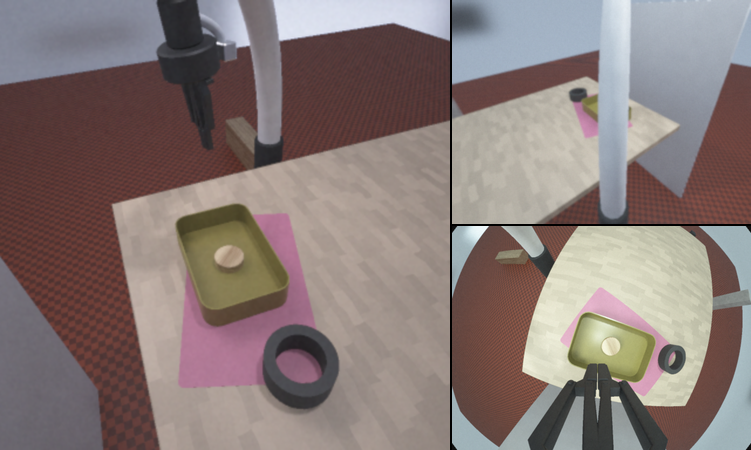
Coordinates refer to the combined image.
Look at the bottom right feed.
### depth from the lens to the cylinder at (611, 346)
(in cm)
36.1cm

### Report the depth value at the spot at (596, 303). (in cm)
37.5cm

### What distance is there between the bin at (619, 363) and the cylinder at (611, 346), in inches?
3.0in

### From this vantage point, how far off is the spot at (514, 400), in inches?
50.4in

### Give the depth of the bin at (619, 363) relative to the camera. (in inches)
15.3in

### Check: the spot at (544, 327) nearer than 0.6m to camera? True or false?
True

